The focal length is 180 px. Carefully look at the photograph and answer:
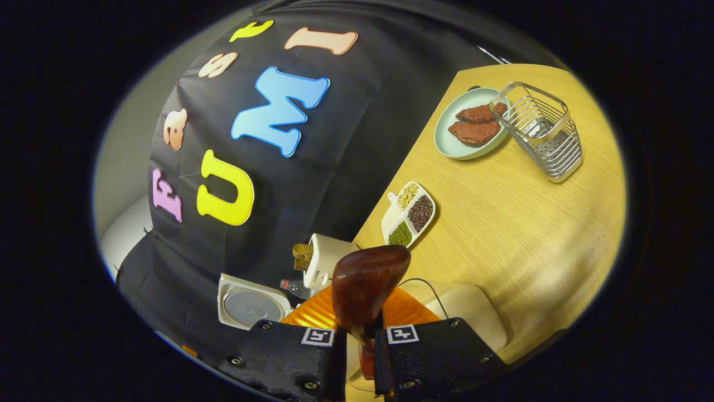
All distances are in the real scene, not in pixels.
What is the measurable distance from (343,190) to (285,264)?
1.571 feet

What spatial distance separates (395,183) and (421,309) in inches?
19.64

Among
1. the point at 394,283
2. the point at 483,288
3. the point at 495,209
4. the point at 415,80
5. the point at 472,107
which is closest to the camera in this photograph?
the point at 394,283

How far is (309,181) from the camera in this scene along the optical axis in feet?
2.004

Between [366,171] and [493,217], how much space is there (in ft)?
1.509

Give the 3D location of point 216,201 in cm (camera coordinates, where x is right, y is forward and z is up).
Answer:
(-61.7, 59.8, 1.7)

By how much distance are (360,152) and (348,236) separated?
367 millimetres

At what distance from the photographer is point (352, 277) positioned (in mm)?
67

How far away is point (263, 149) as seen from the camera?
21.82 inches

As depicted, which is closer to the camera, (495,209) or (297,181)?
(495,209)

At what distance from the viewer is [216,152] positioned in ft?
1.745

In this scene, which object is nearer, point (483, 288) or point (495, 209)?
point (483, 288)

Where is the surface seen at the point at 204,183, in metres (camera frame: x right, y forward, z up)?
(-0.673, 0.565, 0.106)

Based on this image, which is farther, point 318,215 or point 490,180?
point 318,215

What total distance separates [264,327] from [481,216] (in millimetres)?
293

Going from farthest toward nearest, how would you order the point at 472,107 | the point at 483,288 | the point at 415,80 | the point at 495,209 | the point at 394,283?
1. the point at 415,80
2. the point at 472,107
3. the point at 495,209
4. the point at 483,288
5. the point at 394,283

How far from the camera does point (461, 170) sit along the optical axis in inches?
12.05

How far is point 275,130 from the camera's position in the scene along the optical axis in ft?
1.743

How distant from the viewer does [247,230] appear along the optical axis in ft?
2.176

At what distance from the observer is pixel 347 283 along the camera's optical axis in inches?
2.66

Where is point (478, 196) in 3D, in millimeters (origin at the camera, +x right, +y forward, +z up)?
(196, 246, 15)

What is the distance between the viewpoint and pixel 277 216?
0.653m

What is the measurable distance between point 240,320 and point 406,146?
85.6 centimetres
